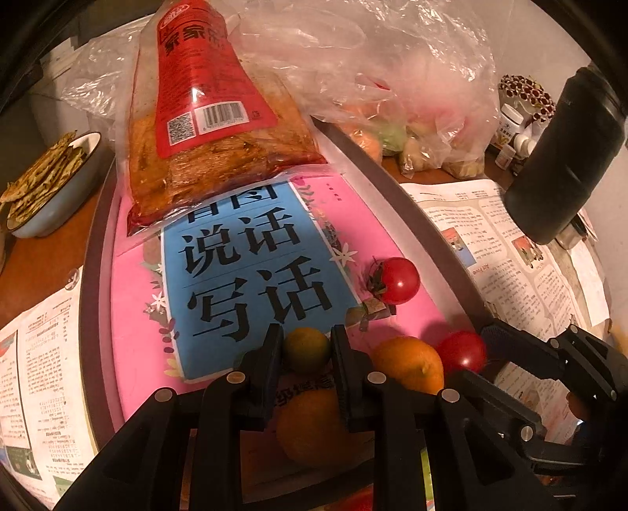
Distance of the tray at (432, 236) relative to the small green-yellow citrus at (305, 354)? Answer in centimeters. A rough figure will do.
11 centimeters
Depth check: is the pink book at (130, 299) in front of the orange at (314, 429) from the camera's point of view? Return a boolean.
false
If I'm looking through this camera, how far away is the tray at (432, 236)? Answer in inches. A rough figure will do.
6 inches
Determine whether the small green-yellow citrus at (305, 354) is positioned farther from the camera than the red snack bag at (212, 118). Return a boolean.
false
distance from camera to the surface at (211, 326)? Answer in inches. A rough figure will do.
5 inches
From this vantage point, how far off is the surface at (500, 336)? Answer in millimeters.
101 millimeters
